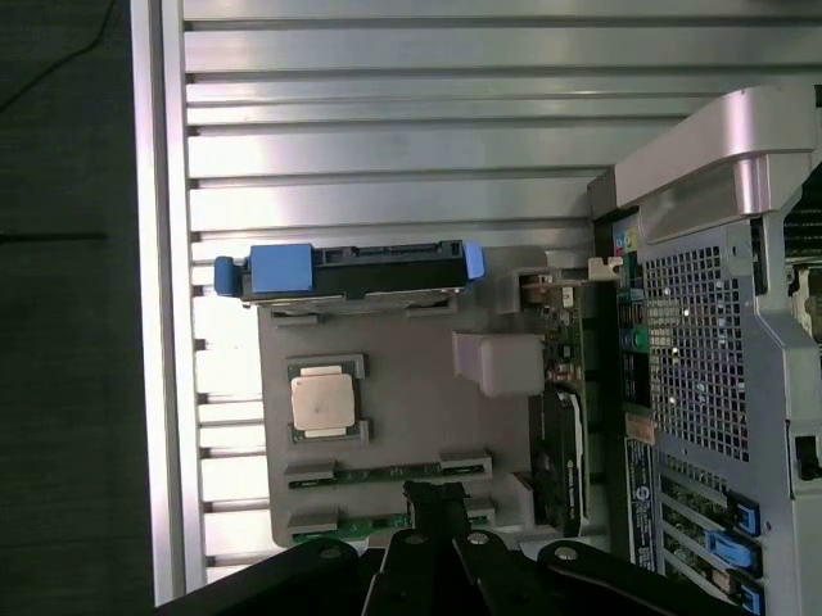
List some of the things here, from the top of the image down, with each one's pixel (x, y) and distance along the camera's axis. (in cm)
1. gray plastic block: [357, 361]; 35.9 cm
2. gray plastic block: [502, 365]; 23.9 cm
3. silver computer case: [735, 379]; 25.6 cm
4. gray plastic block: [360, 434]; 35.9 cm
5. gray plastic block: [308, 471]; 34.6 cm
6. gray plastic block: [524, 492]; 34.8 cm
7. gray plastic block: [484, 507]; 35.5 cm
8. gray plastic block: [321, 521]; 34.9 cm

